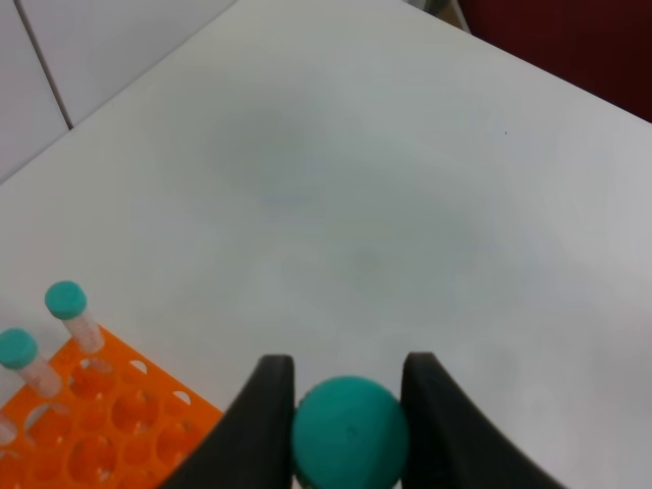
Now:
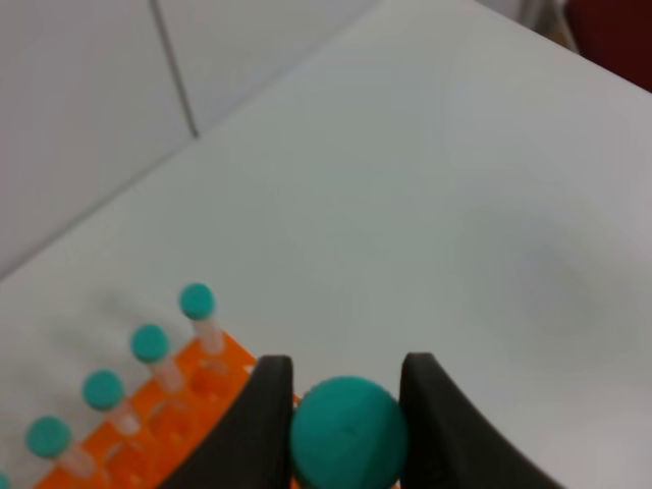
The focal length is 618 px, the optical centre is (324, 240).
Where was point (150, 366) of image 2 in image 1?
[20, 372]
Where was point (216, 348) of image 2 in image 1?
[96, 347]
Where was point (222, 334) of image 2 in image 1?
[101, 331]
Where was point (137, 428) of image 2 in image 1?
[12, 436]
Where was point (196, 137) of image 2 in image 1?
[70, 129]
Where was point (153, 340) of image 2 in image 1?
[18, 345]
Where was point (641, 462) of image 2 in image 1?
[522, 413]
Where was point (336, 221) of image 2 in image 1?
[223, 206]
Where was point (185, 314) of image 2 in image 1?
[54, 314]
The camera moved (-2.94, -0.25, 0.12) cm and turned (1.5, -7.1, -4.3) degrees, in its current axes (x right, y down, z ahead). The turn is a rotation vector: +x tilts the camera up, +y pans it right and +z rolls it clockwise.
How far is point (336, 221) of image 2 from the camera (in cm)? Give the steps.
In image 1: (223, 206)
Lens distortion: small
With the camera's turn undone = (223, 206) rotated by (-1.5, 7.1, 4.3) degrees = (303, 218)
Parallax in x = 303 − 336 = -33 px
Pixels from centre = 303 − 324 = -21 px
Depth = (focal length × move right − pixels from centre × move ahead) / parallax = (618 × (-2.94) − (-21) × 0.12) / (-33) = (-1816.92 − (-2.52)) / (-33) = -1814.4 / (-33) = 55.0 cm
